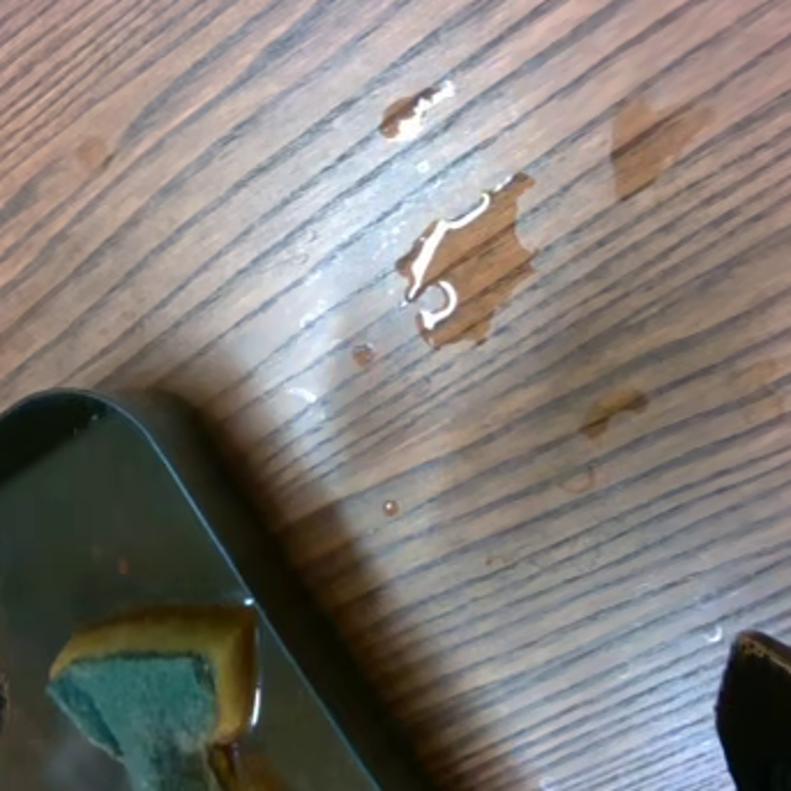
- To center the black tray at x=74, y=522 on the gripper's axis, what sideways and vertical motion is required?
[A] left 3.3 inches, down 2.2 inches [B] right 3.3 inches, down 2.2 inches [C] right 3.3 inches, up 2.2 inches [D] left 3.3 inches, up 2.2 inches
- A
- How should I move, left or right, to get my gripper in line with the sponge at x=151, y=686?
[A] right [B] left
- B
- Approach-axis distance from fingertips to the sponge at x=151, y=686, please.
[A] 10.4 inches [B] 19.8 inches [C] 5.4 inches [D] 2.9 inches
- D
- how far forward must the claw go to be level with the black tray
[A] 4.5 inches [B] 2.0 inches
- A
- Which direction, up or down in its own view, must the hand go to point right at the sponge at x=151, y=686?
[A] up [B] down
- B
